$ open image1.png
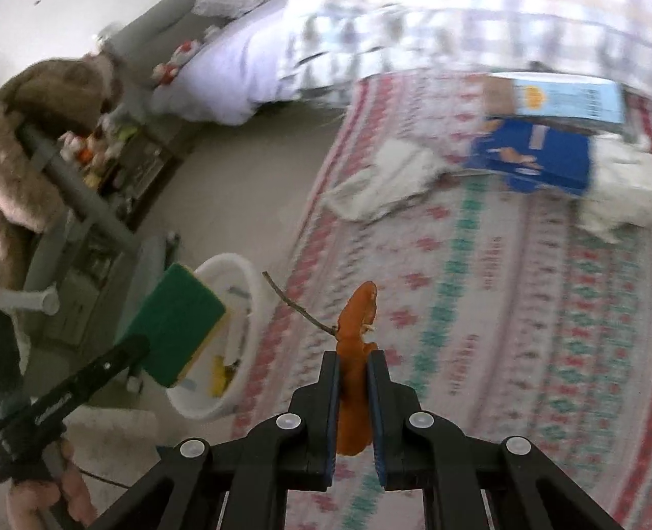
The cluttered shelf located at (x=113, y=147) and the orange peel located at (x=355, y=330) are 1634mm apart.
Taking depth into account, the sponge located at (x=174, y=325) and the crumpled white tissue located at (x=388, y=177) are 204mm apart.
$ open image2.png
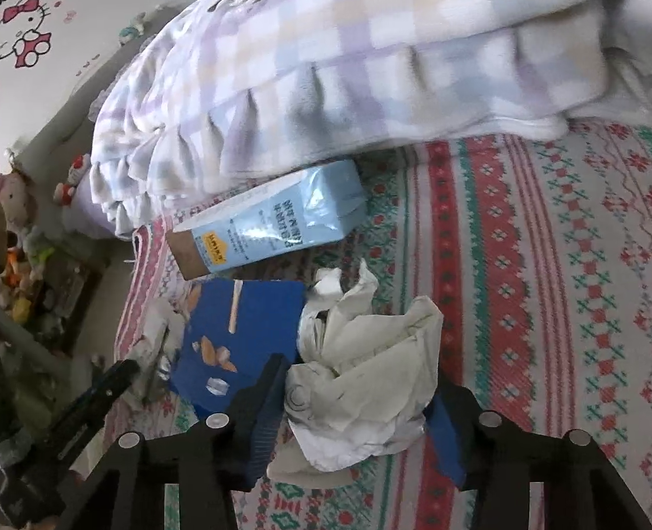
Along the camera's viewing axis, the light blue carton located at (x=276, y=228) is 150mm out.
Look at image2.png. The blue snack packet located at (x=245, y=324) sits 155mm from the camera.
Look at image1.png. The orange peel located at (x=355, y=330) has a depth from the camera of 125mm.
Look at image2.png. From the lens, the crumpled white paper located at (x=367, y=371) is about 94mm away.
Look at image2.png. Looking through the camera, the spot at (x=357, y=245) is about 172mm away.
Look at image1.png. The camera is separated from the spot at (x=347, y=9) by 299mm.
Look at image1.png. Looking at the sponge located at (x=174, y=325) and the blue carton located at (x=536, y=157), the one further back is the sponge.
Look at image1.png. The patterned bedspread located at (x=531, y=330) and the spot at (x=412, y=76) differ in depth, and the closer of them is the patterned bedspread located at (x=531, y=330).
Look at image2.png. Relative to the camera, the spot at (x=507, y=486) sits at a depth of 46mm.
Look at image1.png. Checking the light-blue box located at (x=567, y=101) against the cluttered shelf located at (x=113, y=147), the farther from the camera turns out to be the cluttered shelf.
